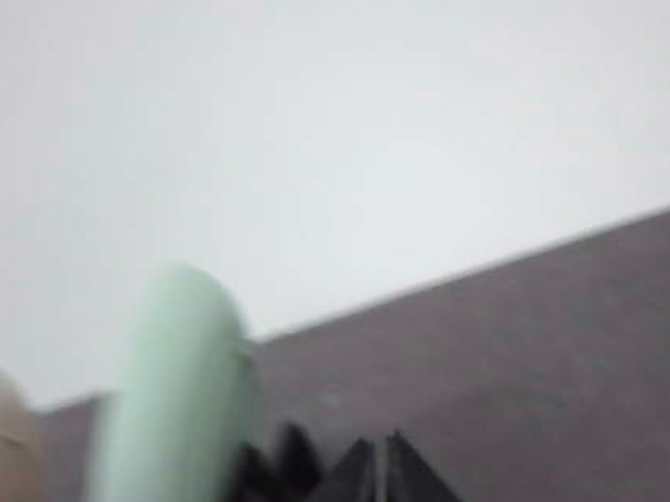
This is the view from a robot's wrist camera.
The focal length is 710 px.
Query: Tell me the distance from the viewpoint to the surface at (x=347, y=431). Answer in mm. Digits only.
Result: 512
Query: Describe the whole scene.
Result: The view is blurry and tilted, with a plain whitish area across the top meeting a dark grey-brown area along a slanted line. A rounded pale green object stands up at the lower left, with part of a beige object at the left edge. Some dark pointed shapes, probably parts of the gripper, poke up along the bottom.
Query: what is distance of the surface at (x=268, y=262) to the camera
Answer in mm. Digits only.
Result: 755
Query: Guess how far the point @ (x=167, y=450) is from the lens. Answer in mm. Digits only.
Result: 277
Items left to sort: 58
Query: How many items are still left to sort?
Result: 58 items
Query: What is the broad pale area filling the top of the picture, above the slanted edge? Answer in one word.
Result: Surface
